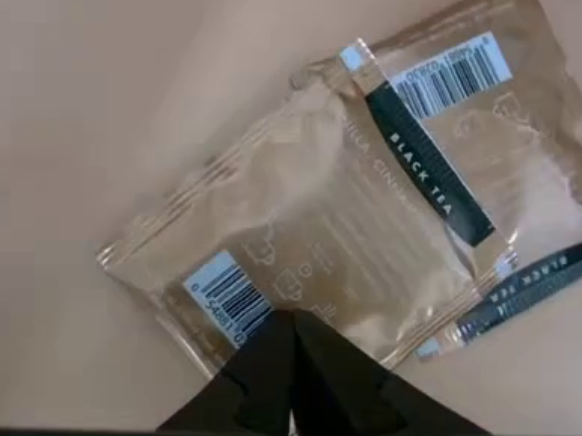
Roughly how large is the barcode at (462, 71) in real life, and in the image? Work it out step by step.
True size: about 2.4 cm
Edges: (404, 100), (500, 53)
Apparent size = sqrt((500 - 404)^2 + (100 - 53)^2) = 107 px
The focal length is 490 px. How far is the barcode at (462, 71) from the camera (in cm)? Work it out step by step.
Depth = focal length * true size / apparent size = 490 * 2.4 / 107 = 11.0 cm
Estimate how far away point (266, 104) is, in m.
0.10
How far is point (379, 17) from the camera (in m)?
0.10
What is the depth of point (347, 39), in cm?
10.4
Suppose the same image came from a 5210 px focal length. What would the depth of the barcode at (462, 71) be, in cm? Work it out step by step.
Depth = focal length * true size / apparent size = 5210 * 2.4 / 107 = 116.9 cm
